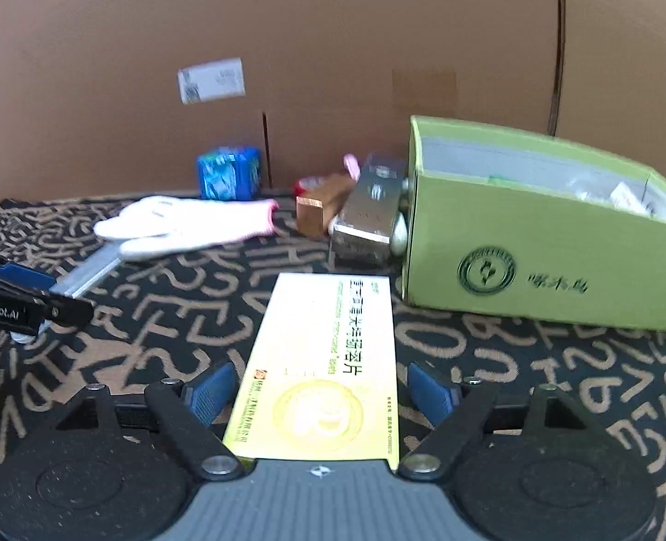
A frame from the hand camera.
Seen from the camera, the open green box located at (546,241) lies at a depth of 16 cm.
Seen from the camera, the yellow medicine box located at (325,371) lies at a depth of 11 cm.
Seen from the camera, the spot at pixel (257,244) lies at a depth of 27 cm.
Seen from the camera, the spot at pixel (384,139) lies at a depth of 35 cm.
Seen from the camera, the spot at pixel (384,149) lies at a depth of 36 cm.
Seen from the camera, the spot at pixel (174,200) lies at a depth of 33 cm.
